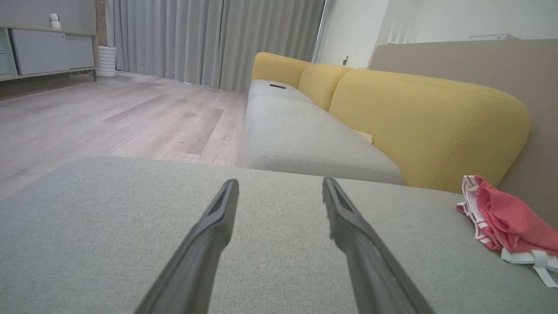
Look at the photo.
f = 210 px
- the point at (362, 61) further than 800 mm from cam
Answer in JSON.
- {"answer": true}
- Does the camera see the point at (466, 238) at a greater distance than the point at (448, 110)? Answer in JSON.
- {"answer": false}
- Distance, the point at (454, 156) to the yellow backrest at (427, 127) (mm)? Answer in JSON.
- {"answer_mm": 140}
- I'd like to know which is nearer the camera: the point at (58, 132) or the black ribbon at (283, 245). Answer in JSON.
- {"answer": null}
